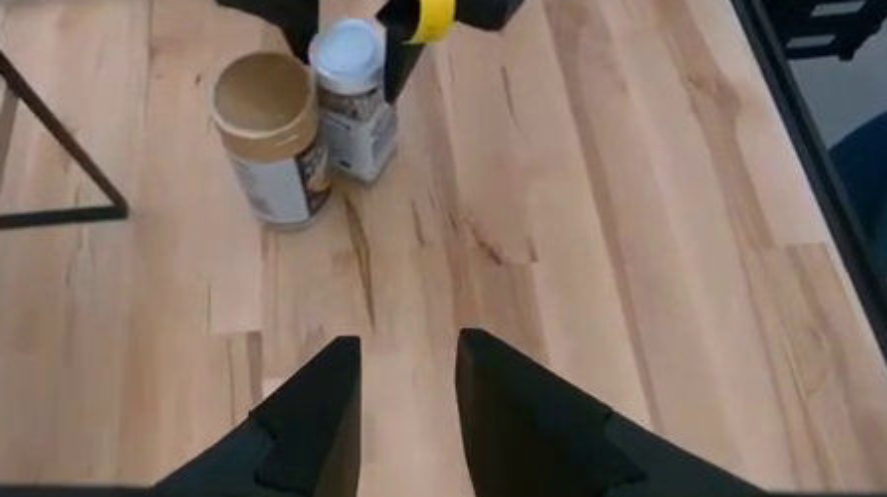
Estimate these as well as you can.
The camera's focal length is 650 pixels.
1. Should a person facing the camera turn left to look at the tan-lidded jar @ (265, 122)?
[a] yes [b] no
[b] no
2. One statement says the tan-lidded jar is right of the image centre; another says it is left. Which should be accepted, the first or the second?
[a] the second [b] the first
[a] the second
